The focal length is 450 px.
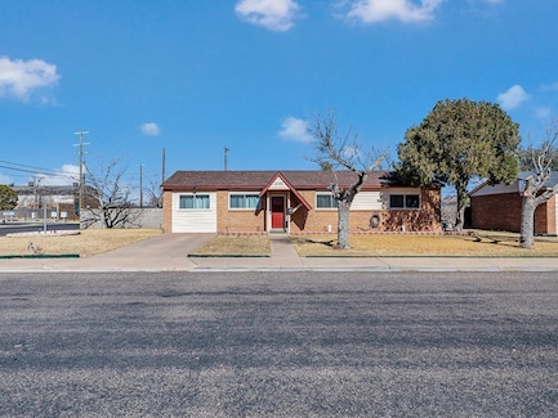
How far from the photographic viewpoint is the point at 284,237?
76.0 ft

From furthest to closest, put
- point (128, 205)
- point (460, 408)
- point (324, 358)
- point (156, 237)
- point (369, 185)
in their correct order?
point (128, 205) → point (369, 185) → point (156, 237) → point (324, 358) → point (460, 408)

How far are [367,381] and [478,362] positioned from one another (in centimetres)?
135

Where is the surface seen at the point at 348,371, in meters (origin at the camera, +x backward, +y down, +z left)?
(-4.40, 1.58, -0.67)

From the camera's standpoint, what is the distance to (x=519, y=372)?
4.39 m

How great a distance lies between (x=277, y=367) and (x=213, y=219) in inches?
899

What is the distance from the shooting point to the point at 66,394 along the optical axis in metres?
3.78

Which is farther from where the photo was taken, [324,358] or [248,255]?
[248,255]

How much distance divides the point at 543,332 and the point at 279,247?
1214cm

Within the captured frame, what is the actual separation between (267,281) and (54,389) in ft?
21.4

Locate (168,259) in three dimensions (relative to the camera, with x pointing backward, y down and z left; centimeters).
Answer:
(-1383, 156, 345)

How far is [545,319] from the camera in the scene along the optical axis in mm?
6542

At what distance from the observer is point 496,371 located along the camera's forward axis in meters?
4.42

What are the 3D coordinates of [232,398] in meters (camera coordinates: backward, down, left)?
(-3.74, 1.58, 0.39)

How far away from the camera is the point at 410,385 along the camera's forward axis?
4058 mm

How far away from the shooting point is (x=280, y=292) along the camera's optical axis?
28.4ft

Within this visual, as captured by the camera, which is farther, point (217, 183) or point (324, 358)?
point (217, 183)

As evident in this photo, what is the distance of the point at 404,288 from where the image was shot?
9181mm

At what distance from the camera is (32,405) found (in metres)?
3.54

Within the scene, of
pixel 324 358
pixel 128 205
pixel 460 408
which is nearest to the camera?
pixel 460 408

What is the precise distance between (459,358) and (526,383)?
771 millimetres

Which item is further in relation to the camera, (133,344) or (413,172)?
(413,172)

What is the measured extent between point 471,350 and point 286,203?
21730 millimetres
